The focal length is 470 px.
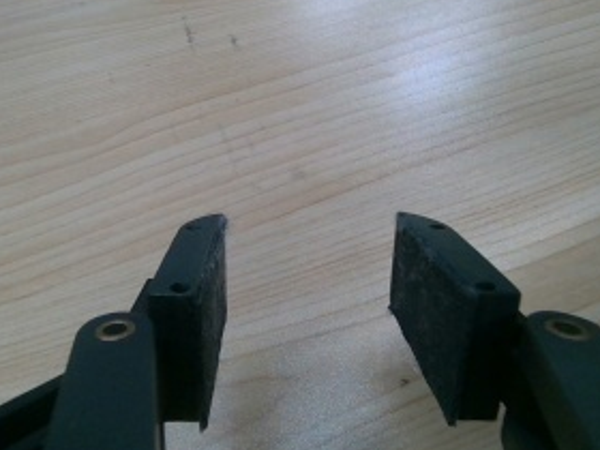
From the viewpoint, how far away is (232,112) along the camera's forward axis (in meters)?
0.199

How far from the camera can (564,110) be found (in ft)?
0.616

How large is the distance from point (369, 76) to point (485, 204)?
0.272 feet

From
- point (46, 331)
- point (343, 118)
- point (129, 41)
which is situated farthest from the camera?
point (129, 41)

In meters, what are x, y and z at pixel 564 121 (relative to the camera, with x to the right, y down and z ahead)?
(0.100, -0.039, 0.184)

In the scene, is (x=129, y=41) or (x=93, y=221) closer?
(x=93, y=221)

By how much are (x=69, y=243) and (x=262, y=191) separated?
72 millimetres

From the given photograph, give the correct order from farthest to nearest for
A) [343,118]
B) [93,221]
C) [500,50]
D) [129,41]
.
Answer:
[129,41] → [500,50] → [343,118] → [93,221]

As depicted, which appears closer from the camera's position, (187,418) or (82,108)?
(187,418)

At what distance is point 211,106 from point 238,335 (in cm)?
11.1

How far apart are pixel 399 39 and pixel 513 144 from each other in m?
0.081

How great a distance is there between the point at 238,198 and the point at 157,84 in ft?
0.285

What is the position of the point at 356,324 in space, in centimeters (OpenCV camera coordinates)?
(1.6, 2.9, 13.6)

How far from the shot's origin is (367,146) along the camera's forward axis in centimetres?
18.1

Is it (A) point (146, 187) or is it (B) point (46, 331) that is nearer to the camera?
(B) point (46, 331)

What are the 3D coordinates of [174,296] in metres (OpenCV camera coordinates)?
(-0.020, 0.011, 0.071)

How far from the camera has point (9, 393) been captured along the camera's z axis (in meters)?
0.125

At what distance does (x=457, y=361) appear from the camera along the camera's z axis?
79 mm

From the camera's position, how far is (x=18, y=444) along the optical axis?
6.0 cm

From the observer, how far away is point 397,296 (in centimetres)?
12.7

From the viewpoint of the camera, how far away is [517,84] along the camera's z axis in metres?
0.199

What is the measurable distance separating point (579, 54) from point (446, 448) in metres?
0.180

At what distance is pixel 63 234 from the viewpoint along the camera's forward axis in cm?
16.3
